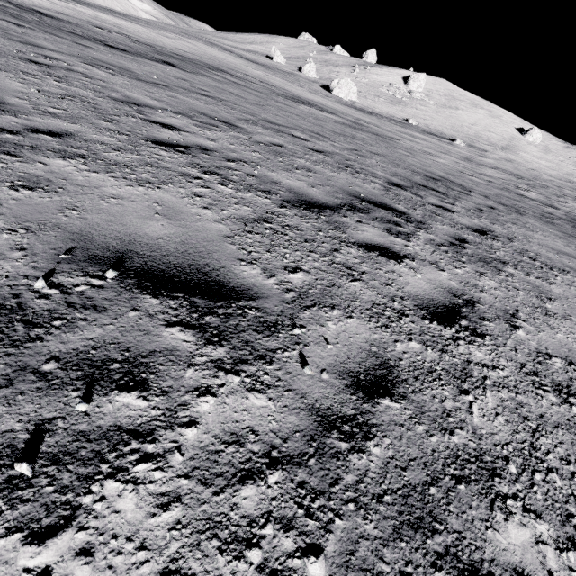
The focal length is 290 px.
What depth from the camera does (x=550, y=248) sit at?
6.64 meters

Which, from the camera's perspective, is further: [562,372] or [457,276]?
[457,276]

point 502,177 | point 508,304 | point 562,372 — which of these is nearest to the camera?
point 562,372

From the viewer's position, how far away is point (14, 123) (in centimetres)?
307

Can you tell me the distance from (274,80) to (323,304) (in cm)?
2806

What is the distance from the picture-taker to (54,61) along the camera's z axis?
19.7ft

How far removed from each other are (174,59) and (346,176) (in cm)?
1316

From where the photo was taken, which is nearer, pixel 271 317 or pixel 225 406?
pixel 225 406

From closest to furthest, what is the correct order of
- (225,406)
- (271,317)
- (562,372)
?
(225,406) → (271,317) → (562,372)

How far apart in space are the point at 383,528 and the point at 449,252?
3.83m

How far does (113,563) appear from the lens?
862 millimetres

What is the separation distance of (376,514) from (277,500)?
42 cm

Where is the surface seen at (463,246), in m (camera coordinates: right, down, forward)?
(2.80, -0.67, 4.59)

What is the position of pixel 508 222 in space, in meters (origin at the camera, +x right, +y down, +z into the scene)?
(5.89, -1.74, 7.68)

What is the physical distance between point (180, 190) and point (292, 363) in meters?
2.28

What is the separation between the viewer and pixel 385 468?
52.3 inches

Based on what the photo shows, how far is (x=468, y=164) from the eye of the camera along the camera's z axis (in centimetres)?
2061

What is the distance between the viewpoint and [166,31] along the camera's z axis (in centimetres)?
2631

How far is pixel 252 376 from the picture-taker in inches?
59.0

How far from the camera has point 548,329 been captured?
3086 millimetres

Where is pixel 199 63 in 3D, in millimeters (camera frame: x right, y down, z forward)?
(-4889, -12384, 15883)

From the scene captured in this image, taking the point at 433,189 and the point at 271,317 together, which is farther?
the point at 433,189

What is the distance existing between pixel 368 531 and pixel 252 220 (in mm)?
2569
